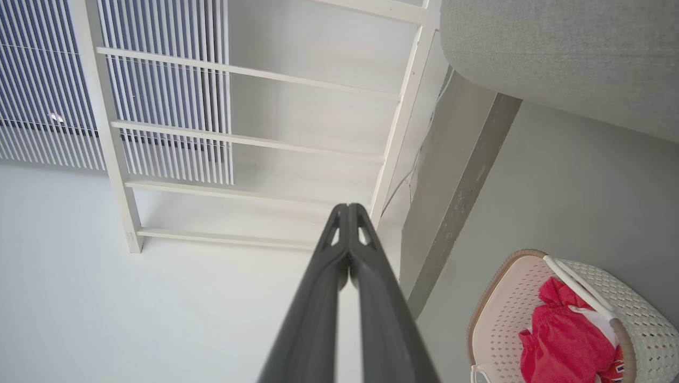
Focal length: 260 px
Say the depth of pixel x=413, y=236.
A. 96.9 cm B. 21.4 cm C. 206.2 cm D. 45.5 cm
A. 96.9 cm
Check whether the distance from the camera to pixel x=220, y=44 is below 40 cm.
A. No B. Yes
A. No
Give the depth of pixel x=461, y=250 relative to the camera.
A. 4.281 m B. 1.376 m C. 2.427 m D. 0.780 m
D. 0.780 m
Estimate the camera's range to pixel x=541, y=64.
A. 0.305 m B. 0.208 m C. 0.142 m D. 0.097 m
B. 0.208 m
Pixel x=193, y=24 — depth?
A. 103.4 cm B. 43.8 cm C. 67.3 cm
C. 67.3 cm
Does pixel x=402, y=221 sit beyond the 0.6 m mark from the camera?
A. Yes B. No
A. Yes
